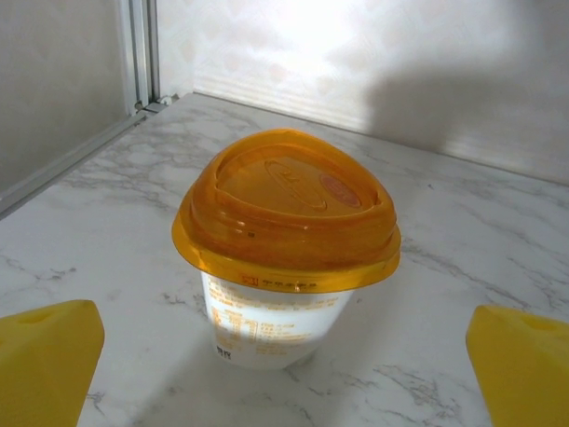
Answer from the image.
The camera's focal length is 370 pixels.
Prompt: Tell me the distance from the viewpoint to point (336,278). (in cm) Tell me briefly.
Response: That's 14 cm.

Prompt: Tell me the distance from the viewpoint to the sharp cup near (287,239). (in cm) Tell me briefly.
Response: That's 14 cm.

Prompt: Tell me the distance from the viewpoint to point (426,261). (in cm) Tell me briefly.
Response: That's 30 cm.

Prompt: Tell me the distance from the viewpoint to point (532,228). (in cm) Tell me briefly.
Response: That's 37 cm.

